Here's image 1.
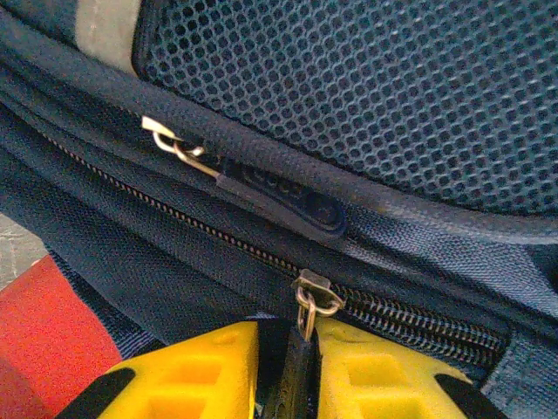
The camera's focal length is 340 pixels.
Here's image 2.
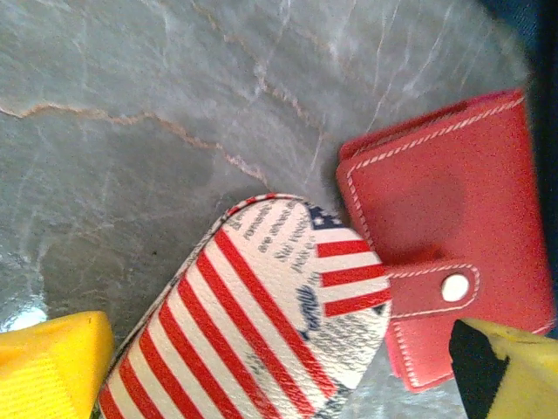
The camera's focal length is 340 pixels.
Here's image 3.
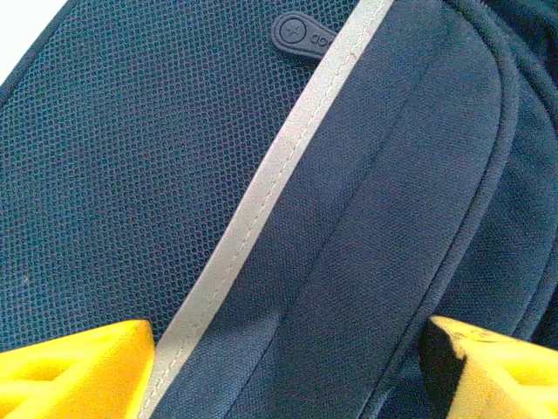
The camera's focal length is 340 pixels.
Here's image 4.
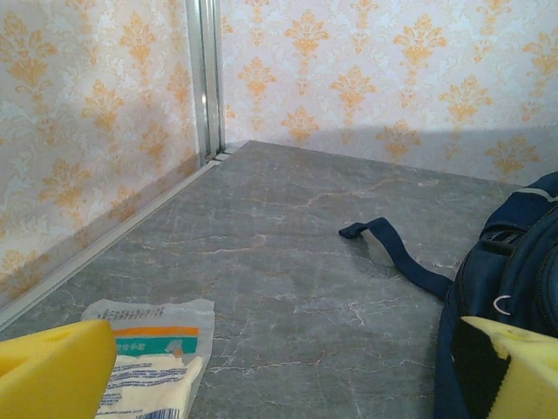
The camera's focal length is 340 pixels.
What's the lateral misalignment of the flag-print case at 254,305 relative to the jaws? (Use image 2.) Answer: Just about 7 mm to the left.
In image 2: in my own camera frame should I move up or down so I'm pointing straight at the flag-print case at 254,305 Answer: Move the hand up.
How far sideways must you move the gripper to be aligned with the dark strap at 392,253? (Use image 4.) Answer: For the dark strap at 392,253: 99 mm to the right.
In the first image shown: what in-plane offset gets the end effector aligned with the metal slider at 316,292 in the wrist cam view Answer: Just 8 mm to the right and 20 mm up.
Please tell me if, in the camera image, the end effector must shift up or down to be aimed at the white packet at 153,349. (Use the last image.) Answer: Down, in the camera frame.
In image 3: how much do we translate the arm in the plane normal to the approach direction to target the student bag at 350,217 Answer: Move the gripper 19 mm to the right and 29 mm up.
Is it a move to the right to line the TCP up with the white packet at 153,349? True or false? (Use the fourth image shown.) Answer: false
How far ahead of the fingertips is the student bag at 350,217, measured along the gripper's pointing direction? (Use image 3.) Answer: That'd be 15 mm.
